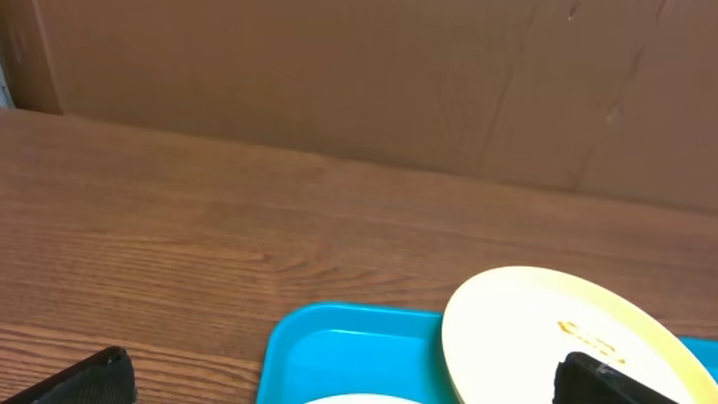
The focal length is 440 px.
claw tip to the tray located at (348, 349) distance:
22.7 centimeters
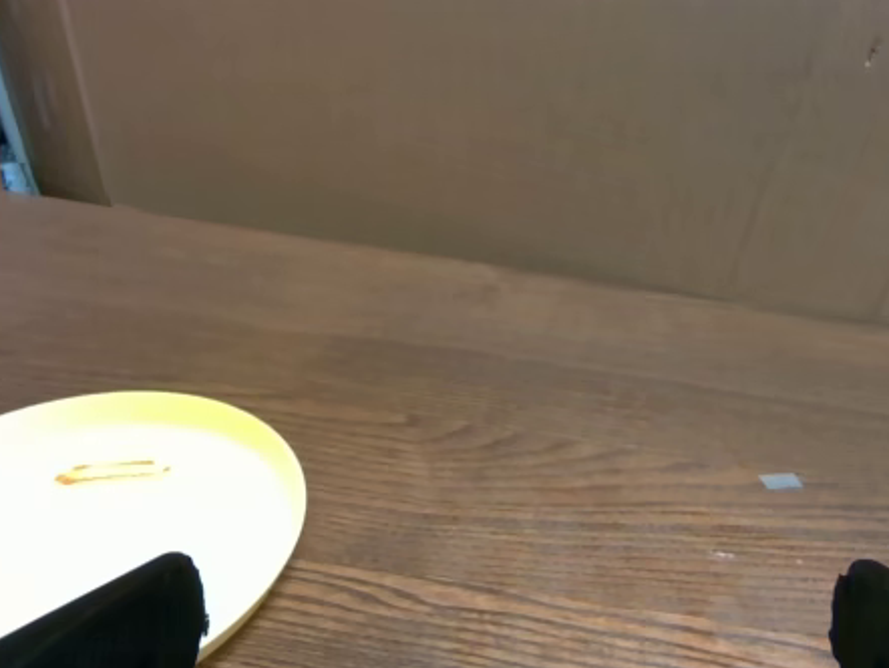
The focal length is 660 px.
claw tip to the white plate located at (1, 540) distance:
29.9 centimeters
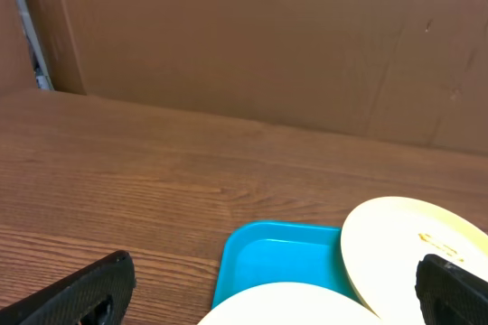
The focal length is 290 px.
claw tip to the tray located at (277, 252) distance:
22.8 centimeters
